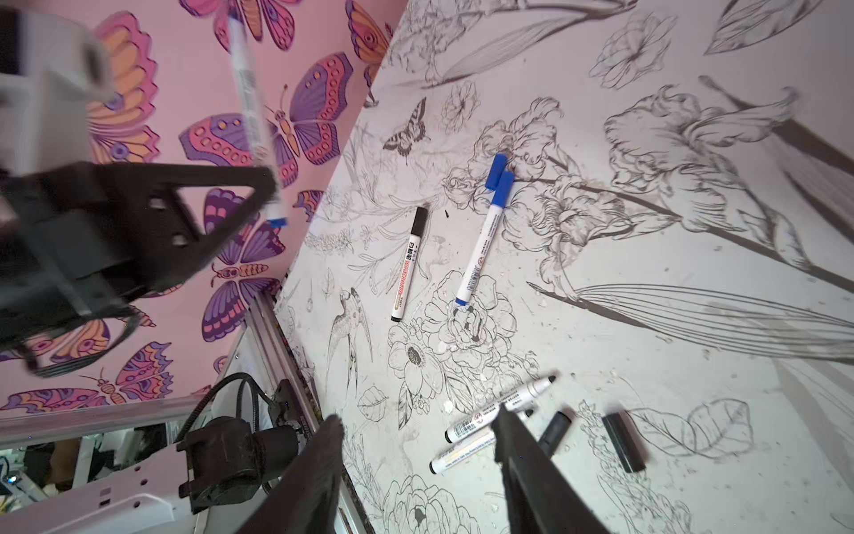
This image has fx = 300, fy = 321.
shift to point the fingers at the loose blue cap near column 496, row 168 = right 3.3 in / up 1.0 in
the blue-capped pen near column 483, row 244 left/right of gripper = right
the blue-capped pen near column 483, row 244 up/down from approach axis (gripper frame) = down 1.5 in
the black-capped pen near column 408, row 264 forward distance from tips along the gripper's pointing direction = 10.6 in
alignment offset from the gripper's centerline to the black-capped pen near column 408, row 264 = left 0.3 in / down 3.3 in
